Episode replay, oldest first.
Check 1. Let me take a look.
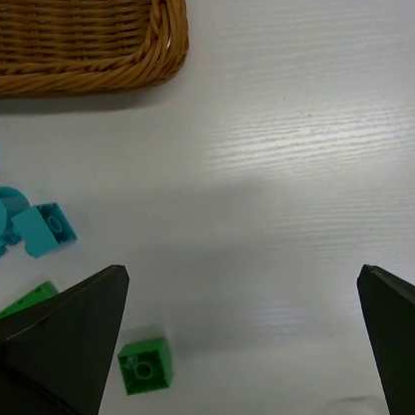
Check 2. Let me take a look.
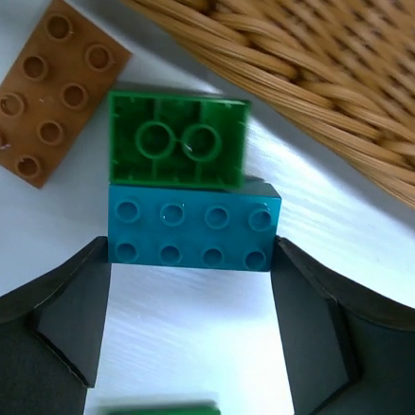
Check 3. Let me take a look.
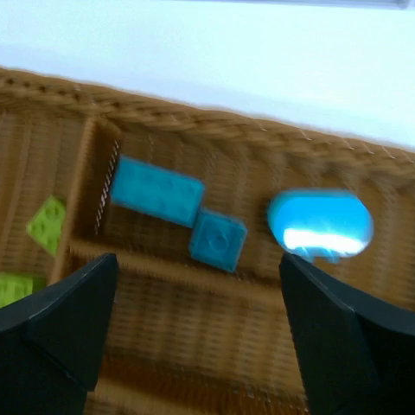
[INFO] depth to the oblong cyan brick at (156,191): 9.6 inches
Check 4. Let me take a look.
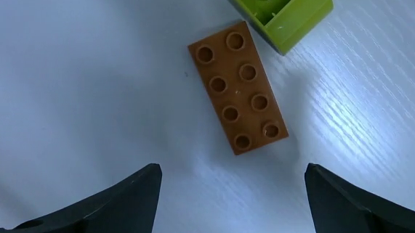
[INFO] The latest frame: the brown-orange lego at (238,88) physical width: 1.2 inches
